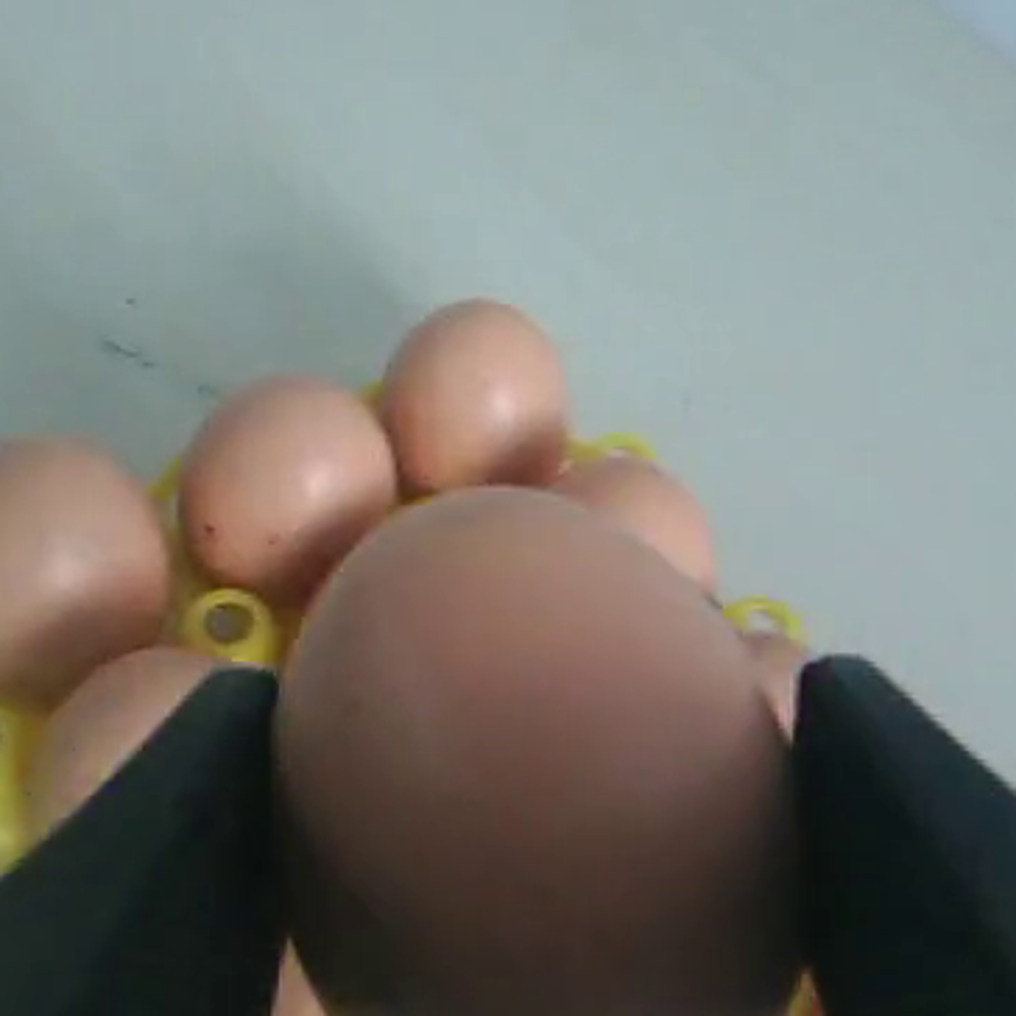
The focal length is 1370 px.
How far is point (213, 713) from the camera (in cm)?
10.6
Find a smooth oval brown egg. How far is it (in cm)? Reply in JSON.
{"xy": [288, 473], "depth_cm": 25.3}
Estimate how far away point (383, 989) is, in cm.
9.6
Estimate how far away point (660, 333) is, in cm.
39.2
